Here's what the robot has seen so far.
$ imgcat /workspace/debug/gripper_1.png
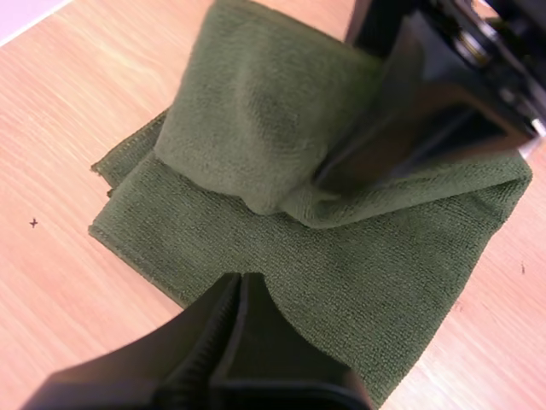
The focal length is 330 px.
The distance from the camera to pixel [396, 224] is 0.182 meters.
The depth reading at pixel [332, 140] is 0.139 meters.
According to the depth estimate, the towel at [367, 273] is 0.176 meters from the camera.
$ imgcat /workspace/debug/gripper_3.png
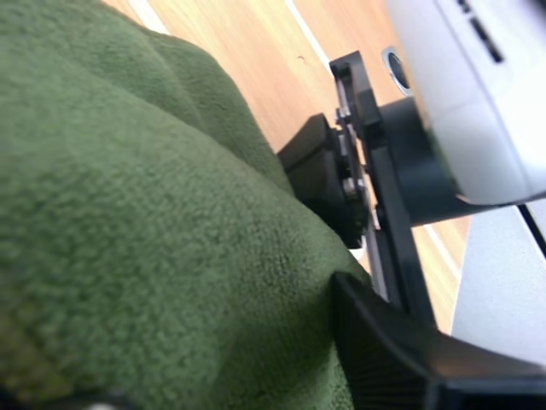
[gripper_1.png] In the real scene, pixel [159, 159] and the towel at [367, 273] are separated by 0.126 meters, point to point.
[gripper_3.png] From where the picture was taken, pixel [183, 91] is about 0.117 meters away.
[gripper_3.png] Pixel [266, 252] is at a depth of 0.090 meters.
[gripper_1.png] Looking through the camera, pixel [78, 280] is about 0.185 meters away.
